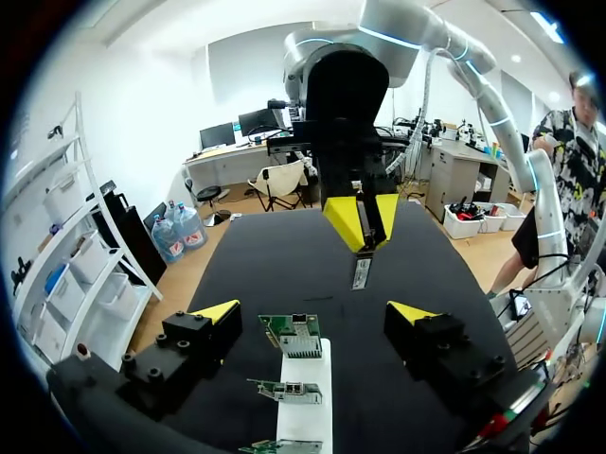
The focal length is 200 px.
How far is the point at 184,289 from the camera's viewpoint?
136.3cm

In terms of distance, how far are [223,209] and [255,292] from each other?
2.343 m

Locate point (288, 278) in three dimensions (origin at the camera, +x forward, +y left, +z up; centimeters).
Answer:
(44.2, 5.4, -10.8)

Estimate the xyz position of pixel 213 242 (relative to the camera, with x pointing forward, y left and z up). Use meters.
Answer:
(1.896, 1.028, -0.119)

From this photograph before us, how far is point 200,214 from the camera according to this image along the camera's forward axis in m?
2.451

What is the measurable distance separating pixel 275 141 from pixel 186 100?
3.204m

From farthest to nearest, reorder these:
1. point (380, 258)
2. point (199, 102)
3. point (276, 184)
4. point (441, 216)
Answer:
1. point (199, 102)
2. point (441, 216)
3. point (276, 184)
4. point (380, 258)

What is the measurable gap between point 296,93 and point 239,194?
9.471 ft

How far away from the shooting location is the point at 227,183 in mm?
3145

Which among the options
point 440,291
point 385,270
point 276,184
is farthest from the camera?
point 276,184

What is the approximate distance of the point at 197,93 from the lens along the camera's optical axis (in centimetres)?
219.9

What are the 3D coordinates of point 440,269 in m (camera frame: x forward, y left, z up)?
(0.404, -0.311, -0.092)

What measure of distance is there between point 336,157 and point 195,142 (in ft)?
10.552

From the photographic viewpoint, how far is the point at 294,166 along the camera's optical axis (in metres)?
1.605

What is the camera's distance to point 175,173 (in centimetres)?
210.6

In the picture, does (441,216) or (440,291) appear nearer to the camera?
(440,291)

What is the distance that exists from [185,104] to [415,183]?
363.0 cm

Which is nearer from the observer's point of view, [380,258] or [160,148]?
[380,258]

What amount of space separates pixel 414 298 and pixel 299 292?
242mm

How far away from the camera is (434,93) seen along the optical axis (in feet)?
6.666

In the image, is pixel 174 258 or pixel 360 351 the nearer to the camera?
pixel 360 351

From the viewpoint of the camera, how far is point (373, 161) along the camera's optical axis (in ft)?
0.512

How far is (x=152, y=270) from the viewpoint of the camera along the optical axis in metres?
1.387
